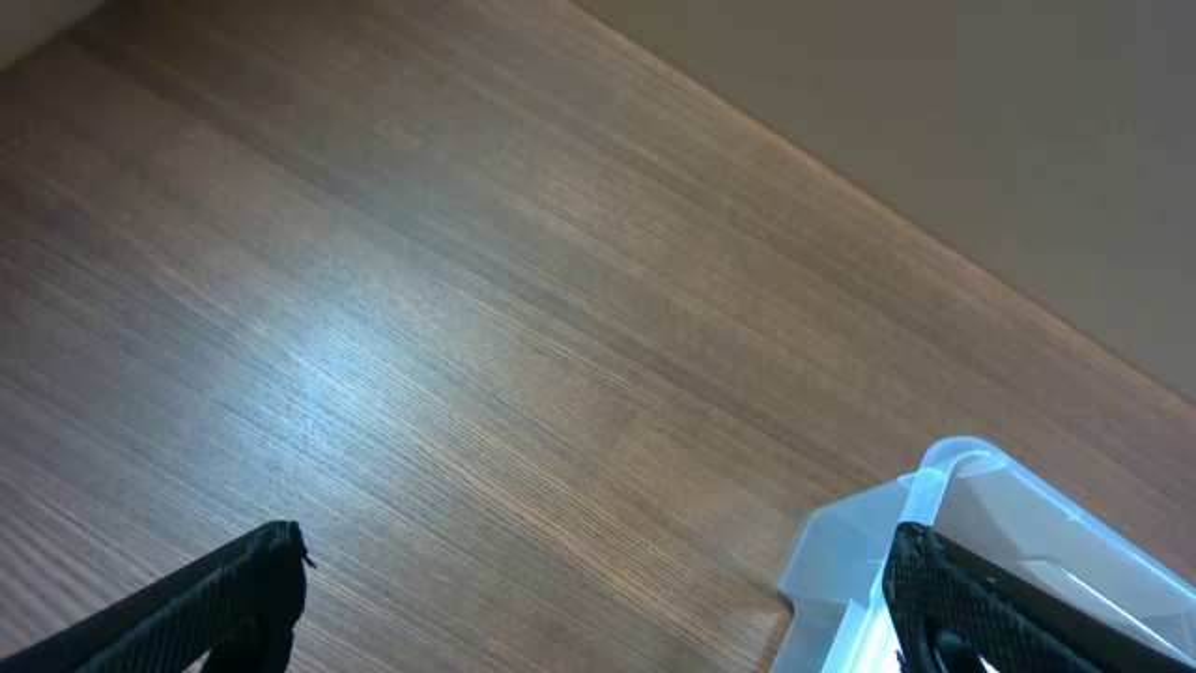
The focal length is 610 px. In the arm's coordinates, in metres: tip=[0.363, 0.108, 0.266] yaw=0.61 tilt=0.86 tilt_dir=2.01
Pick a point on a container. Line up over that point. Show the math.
Container: pixel (968, 494)
Going straight down, the gripper lands at: (499, 572)
Offset right in the image ≈ 0.229 m
Offset up in the image ≈ 0.039 m
Image right, in the arm's axes = (cos(yaw), sin(yaw)) = (cos(0.61), sin(0.61)) = (0.820, 0.573)
Image up, in the arm's axes = (-sin(yaw), cos(yaw)) = (-0.573, 0.820)
Move = offset right · image right + offset up · image up = 0.229 · (0.820, 0.573) + 0.039 · (-0.573, 0.820) = (0.165, 0.163) m
New position = tip + move = (0.363, 0.108) + (0.165, 0.163) = (0.528, 0.271) m
Distance to move = √(0.165² + 0.163²) = 0.232 m
Lined up before moving (within 0.02 m)? 0.232 ≥ 0.02, so no
